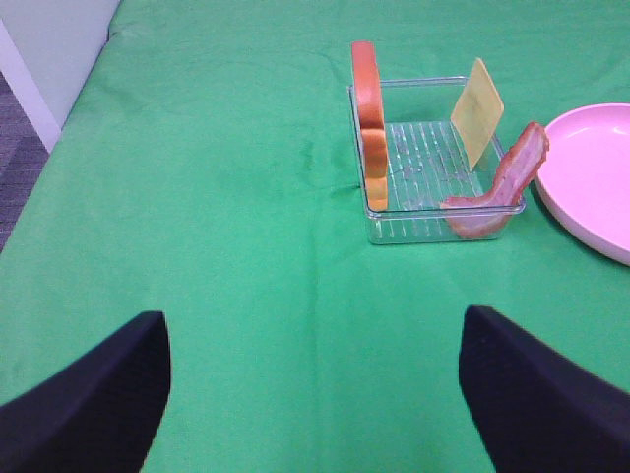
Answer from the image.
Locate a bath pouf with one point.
No bath pouf visible
If you measured from the camera, would the surface at <349, 395> or the surface at <323, 201> be closer?
surface at <349, 395>
Find the distance between the meat strip at <497, 188> and the camera. Measure in cm. Leave out the unit.
44.2
Estimate the distance from the camera to the empty round pink plate at <600, 177>. Measure in cm. Leave out the unit.
48.6
